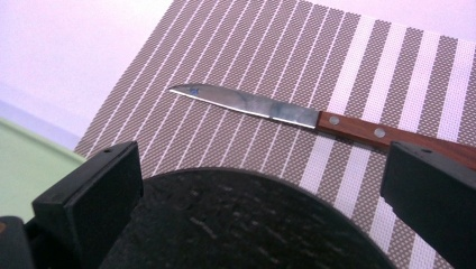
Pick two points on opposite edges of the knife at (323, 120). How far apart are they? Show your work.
Physical size: about 1.3 cm
Opposite edges: (321, 131), (326, 112)
Size in the image = sqrt((326 - 321)^2 + (131 - 112)^2) = 20 px
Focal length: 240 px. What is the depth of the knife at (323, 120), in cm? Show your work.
Depth = focal length * physical size / size in the image = 240 * 1.3 / 20 = 15.6 cm
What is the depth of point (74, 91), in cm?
18.9
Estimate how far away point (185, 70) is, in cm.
18.6
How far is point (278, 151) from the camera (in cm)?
15.7
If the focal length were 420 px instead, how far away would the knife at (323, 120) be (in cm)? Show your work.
Depth = focal length * physical size / size in the image = 420 * 1.3 / 20 = 27.3 cm
